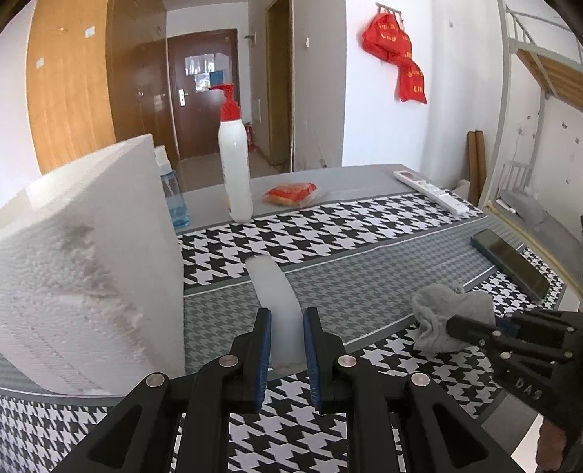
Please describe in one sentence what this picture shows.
The picture shows black robotic grippers over a table with a patterned black-and-white surface, on which there are a large white block, bottles and several small items, with a room visible behind.

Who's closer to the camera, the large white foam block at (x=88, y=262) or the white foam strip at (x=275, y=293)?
The large white foam block

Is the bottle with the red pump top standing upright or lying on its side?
Standing upright.

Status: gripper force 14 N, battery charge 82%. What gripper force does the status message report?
14 N.

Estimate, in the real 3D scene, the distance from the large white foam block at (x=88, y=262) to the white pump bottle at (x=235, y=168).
0.240m

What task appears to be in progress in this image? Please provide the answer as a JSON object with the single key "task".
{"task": "handling items on a tabletop with robotic grippers"}

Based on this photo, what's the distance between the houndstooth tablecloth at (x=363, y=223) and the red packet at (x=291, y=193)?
0.116m

